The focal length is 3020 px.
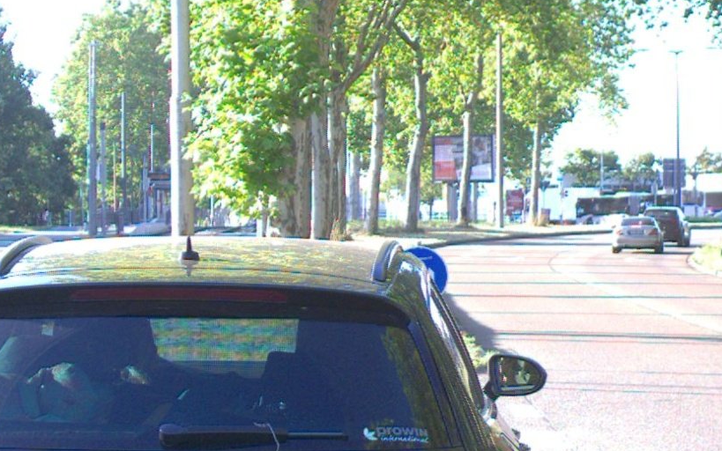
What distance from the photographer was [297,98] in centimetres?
4062

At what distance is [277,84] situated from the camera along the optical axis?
41134 millimetres

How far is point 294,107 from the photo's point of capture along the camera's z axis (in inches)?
1600

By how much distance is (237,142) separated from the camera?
134 feet
